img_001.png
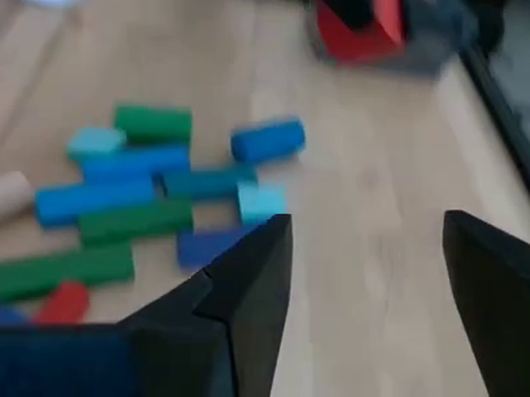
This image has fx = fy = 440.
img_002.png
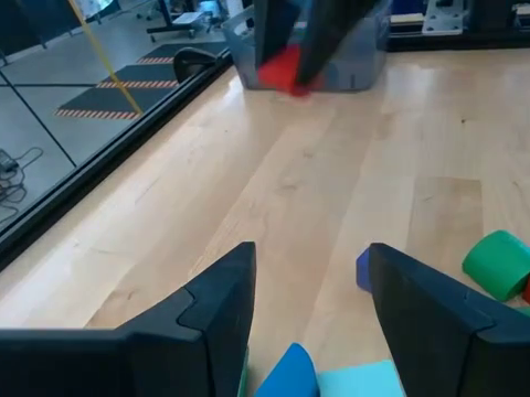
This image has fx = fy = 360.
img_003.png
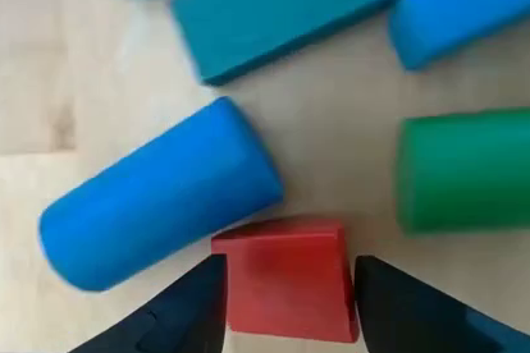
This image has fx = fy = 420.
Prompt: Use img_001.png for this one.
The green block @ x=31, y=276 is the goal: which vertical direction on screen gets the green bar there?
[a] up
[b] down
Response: b

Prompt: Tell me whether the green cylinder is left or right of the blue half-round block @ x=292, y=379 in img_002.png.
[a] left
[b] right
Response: b

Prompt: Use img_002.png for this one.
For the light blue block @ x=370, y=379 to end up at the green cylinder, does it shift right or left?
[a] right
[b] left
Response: a

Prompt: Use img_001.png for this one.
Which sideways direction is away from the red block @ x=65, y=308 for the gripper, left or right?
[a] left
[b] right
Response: b

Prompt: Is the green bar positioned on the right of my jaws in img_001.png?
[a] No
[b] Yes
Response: a

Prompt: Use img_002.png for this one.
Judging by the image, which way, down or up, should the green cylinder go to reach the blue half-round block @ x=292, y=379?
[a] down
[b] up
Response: a

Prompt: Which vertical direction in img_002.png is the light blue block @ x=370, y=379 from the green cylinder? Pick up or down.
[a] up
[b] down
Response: b

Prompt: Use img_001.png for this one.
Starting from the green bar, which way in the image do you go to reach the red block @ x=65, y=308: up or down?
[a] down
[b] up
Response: a

